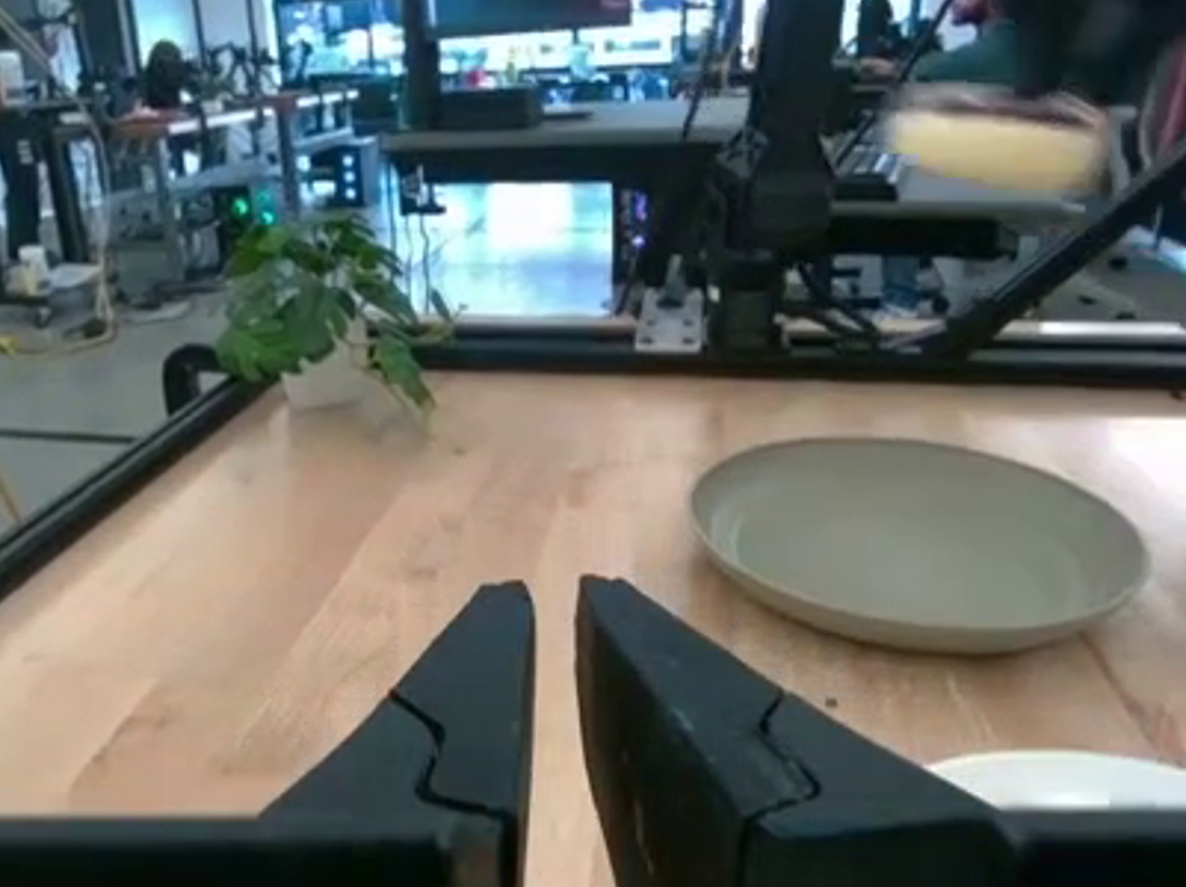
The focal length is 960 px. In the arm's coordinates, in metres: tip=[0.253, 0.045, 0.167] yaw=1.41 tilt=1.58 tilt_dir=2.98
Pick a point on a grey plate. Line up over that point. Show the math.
Grey plate: pixel (921, 542)
Going straight down, the gripper lands: below the image
Offset right in the image ≈ 0.204 m
Offset up in the image ≈ 0.318 m
Image right, in the arm's axes = (cos(yaw), sin(yaw)) = (cos(1.41), sin(1.41)) = (0.160, 0.987)
Image up, in the arm's axes = (-sin(yaw), cos(yaw)) = (-0.987, 0.160)
Move = offset right × image right + offset up × image up = 0.204 × (0.160, 0.987) + 0.318 × (-0.987, 0.160) = (-0.281, 0.252) m
Goal = tip + move = (0.253, 0.045) + (-0.281, 0.252) = (-0.028, 0.297) m
Length of the move = √((-0.281)² + 0.252²) = 0.377 m
Lined up already (within 0.02 m)? 0.377 ≥ 0.02, so no
